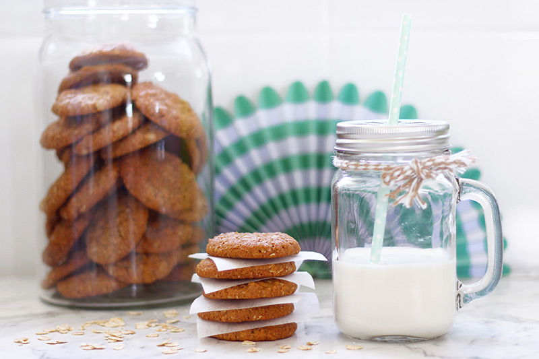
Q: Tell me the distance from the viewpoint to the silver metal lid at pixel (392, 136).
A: 610 mm
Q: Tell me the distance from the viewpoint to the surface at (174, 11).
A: 775 mm
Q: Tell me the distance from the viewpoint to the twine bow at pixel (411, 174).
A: 606 mm
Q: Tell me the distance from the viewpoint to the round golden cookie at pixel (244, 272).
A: 634 mm
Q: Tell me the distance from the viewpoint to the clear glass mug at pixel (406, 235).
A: 642 mm
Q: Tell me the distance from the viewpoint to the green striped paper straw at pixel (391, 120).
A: 624 mm
